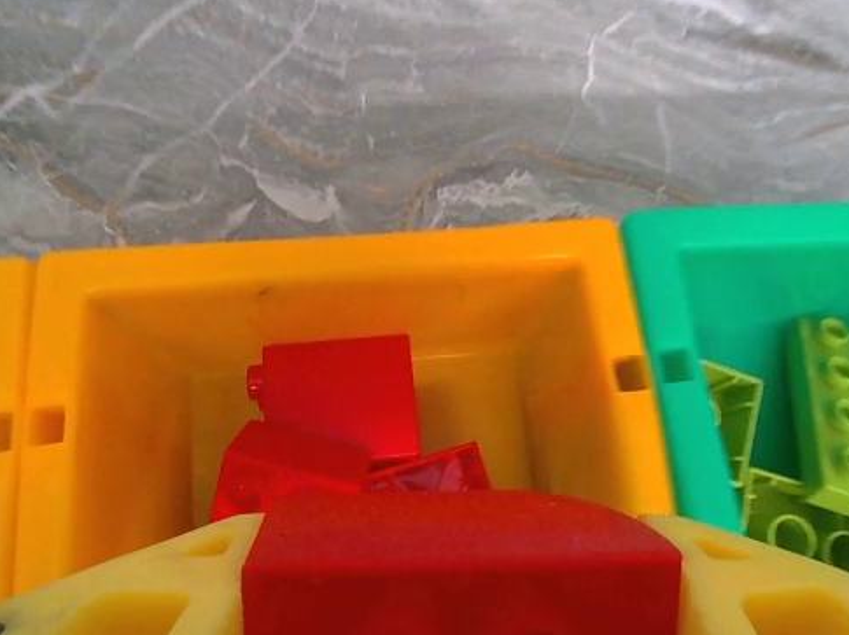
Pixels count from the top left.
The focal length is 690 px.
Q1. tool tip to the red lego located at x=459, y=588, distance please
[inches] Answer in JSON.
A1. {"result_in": 1.2}

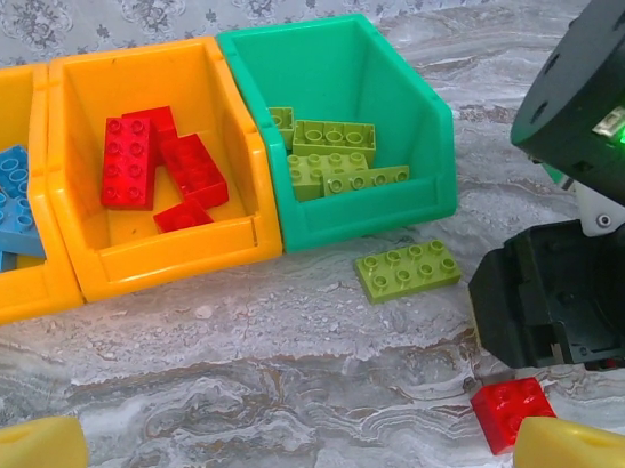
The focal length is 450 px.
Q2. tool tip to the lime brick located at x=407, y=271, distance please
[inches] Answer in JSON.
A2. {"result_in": 8.4}

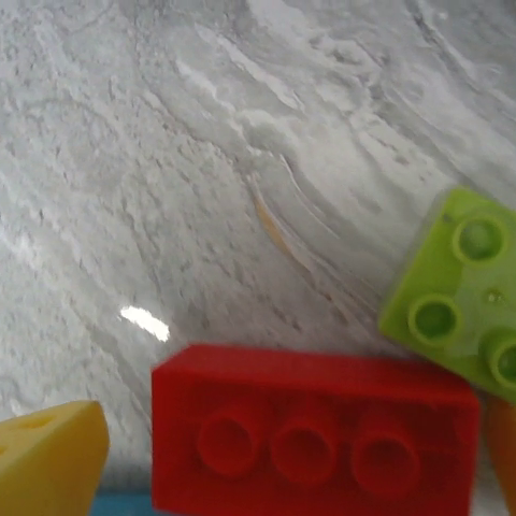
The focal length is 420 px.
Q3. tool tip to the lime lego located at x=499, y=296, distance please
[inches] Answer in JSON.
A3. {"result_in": 2.0}

